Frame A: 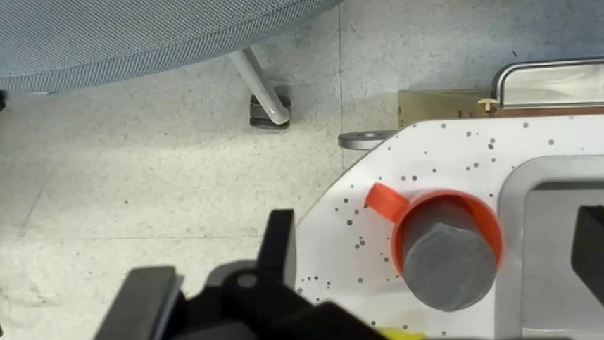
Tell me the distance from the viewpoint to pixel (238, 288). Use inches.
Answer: Around 4.4 inches.
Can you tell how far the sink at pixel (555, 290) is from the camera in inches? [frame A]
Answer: 14.0 inches, roughly.
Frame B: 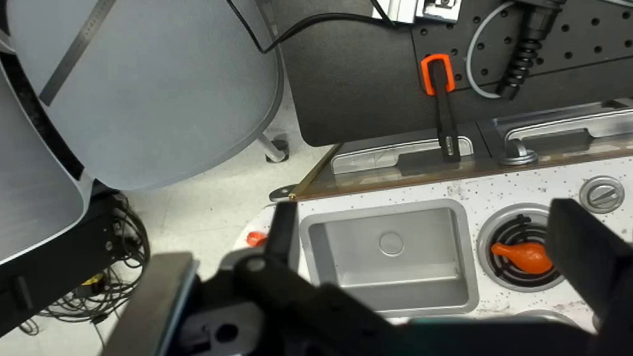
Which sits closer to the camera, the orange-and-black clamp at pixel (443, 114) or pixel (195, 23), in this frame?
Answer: Looks like the orange-and-black clamp at pixel (443, 114).
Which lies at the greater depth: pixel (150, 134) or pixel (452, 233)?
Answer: Pixel (150, 134) is further away.
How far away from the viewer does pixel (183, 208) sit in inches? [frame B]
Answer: The camera is 57.3 inches from pixel (183, 208).
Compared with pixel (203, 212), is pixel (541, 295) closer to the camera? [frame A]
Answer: yes
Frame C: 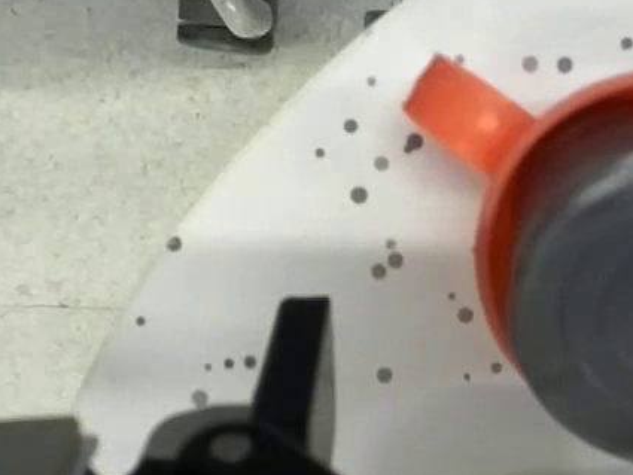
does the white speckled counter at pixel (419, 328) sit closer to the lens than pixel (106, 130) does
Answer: yes
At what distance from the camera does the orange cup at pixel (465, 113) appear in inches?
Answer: 6.9 inches from the camera.
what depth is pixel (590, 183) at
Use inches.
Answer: 5.2 inches from the camera.
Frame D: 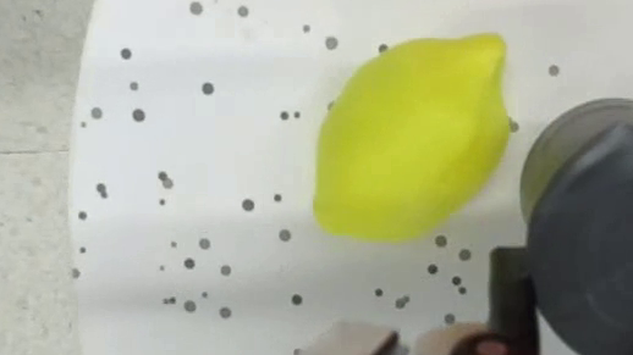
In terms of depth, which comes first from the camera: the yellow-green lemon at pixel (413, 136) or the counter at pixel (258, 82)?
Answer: The yellow-green lemon is closer.
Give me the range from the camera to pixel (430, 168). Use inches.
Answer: Around 8.0 inches.
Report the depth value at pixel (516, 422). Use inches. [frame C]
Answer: About 8.5 inches from the camera.
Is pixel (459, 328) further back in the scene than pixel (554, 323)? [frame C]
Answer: yes
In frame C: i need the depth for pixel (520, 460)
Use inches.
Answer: That's 8.6 inches.
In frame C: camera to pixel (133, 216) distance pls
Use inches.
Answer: The camera is 31.5 inches from pixel (133, 216).
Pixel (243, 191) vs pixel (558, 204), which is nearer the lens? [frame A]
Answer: Pixel (558, 204) is nearer.
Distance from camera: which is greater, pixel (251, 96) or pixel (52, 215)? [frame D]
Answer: Looks like pixel (52, 215).
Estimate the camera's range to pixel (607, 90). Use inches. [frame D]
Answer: Around 8.6 inches.
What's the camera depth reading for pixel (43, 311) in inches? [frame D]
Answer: Approximately 35.3 inches.
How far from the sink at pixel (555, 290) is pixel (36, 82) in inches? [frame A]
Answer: I get 17.0 inches.
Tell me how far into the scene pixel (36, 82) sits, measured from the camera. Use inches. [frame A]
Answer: About 17.2 inches from the camera.
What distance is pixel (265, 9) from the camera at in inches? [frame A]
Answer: It's roughly 15.2 inches from the lens.
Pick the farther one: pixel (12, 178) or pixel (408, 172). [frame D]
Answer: I'd go with pixel (12, 178).
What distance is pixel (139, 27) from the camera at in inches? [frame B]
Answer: The depth is 31.2 inches.
